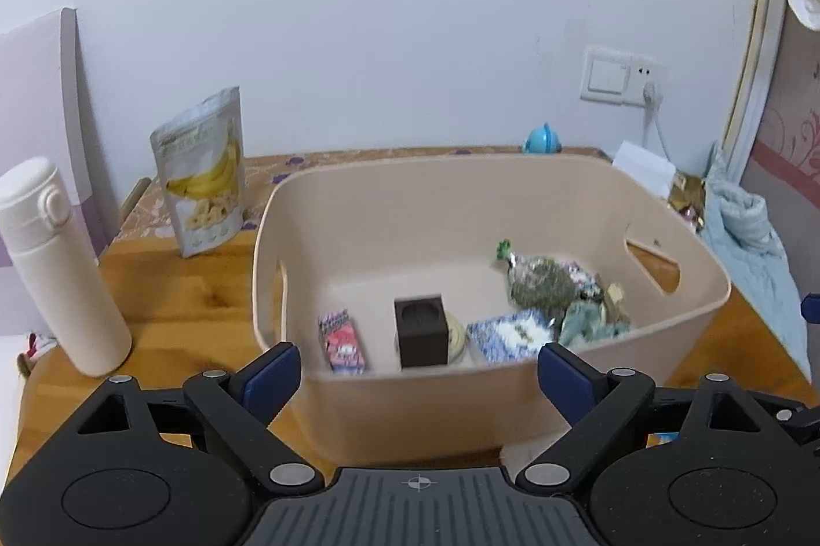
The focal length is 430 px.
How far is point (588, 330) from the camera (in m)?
0.300
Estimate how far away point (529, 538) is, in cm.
4.7
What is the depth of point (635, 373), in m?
0.096
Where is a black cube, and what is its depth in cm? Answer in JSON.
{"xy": [422, 332], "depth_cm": 27.0}
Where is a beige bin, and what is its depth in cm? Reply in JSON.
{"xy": [361, 235], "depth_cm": 37.0}
